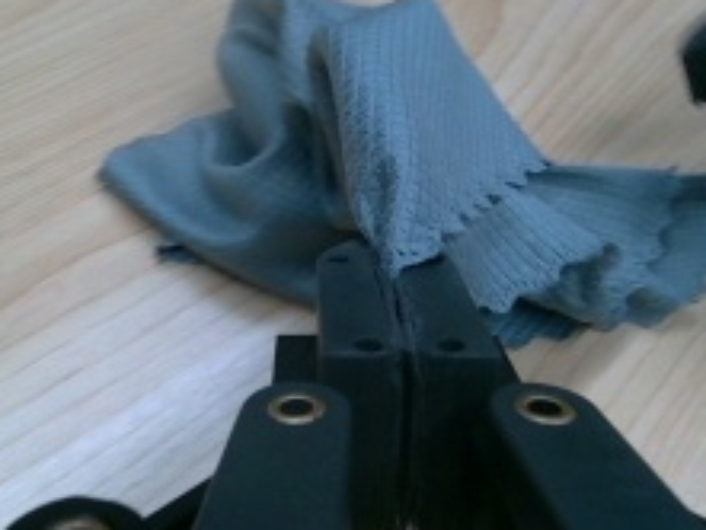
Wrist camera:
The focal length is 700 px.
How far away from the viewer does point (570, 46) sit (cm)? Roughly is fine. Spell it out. Twenty-seven centimetres
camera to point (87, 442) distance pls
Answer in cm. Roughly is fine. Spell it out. Fifteen centimetres
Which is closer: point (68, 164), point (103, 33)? Point (68, 164)
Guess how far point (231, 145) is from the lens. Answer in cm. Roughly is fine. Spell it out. Nineteen centimetres
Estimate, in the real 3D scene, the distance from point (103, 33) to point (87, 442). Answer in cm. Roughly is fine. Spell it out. Fifteen centimetres
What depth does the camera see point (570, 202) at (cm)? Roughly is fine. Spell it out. Eighteen centimetres
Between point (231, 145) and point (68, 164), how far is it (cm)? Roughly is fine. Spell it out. Five centimetres
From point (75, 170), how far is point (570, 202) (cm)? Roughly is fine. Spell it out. Fourteen centimetres
